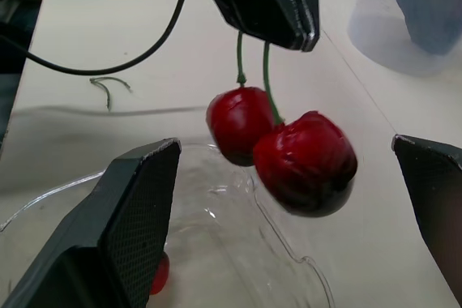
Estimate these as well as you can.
(1) What does the red cherry near column 305, row 161 measure across?
A) 1 in
B) 2 in
Solution: A
